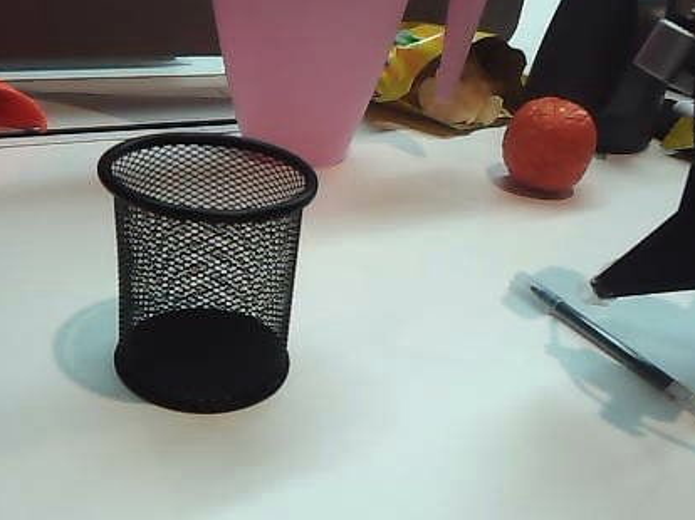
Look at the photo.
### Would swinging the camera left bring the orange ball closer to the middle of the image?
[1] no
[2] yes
1

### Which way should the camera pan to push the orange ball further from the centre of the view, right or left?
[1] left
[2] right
1

